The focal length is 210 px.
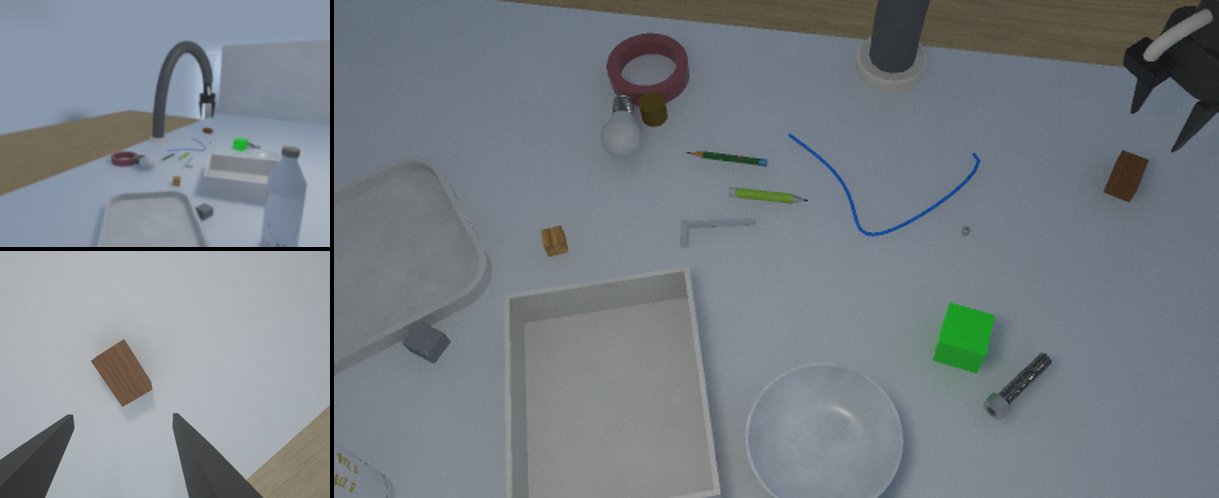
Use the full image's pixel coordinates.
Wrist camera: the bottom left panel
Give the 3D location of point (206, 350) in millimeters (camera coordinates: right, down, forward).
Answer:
(38, -23, 207)

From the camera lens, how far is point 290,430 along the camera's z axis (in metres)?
0.239

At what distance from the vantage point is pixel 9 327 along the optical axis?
179 mm

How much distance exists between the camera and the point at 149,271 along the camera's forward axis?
18.3 cm

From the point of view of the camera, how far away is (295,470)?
4.290 feet

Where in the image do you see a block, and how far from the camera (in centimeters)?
(122,373), 17.7 centimeters

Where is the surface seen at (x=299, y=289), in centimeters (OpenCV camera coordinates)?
(11.7, -7.5, 20.3)

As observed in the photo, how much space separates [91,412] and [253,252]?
0.208 m

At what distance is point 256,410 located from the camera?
0.228 meters

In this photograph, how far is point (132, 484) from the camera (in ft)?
0.771

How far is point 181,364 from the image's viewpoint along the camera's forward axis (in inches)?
8.16

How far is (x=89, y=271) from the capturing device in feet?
0.581

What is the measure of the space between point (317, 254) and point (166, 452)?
22.9 cm

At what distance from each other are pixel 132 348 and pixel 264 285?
0.421ft

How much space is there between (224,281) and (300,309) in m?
0.075
